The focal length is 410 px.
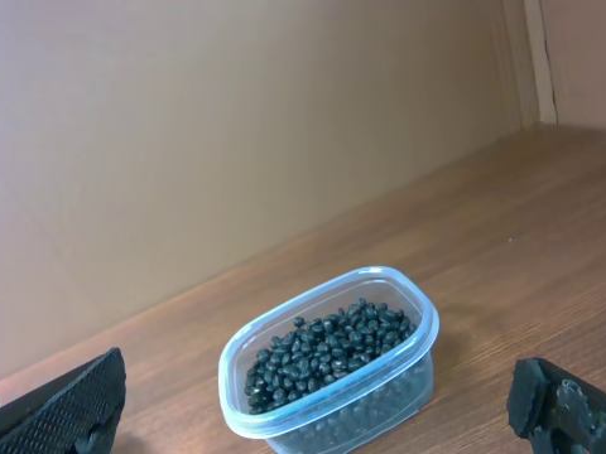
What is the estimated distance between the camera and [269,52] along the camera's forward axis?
55.5 centimetres

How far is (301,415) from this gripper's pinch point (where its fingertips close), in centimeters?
17.1

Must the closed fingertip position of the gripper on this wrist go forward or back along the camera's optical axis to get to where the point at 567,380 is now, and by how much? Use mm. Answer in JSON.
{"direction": "back", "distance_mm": 19}

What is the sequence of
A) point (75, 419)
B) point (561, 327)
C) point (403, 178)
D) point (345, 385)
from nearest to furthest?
point (75, 419) → point (345, 385) → point (561, 327) → point (403, 178)

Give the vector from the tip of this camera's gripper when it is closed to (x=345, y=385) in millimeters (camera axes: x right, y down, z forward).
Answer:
(21, 61, 151)

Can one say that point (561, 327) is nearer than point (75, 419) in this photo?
No

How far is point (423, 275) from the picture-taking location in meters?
0.432

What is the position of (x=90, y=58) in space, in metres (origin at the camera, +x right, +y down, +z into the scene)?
(-0.264, -0.210, 0.519)

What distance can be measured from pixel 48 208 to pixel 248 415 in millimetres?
456

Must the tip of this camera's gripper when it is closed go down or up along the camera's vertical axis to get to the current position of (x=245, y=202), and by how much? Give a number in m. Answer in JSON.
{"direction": "up", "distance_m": 0.071}

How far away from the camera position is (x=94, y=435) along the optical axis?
85 mm

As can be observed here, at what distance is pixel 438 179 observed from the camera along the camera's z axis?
0.627 m

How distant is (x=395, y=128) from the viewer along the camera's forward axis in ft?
2.050

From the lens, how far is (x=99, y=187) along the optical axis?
1.866ft

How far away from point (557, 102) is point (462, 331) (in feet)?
1.611

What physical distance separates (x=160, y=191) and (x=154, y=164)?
0.038 meters

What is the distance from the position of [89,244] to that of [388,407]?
488mm

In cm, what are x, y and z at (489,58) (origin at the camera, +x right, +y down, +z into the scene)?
(29.0, -26.3, 61.9)

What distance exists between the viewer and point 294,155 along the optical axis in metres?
0.608

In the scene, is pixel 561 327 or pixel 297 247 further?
pixel 297 247

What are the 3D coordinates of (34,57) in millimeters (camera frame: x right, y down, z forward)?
(-324, -205, 507)

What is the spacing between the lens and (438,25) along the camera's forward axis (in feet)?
1.929

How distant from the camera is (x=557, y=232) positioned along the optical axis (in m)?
0.404

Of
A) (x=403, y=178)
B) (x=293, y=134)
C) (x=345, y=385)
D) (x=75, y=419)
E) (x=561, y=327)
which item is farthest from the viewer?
(x=403, y=178)

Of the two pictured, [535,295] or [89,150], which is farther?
[89,150]

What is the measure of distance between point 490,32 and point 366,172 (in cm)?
28.4

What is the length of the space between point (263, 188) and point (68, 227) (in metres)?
0.272
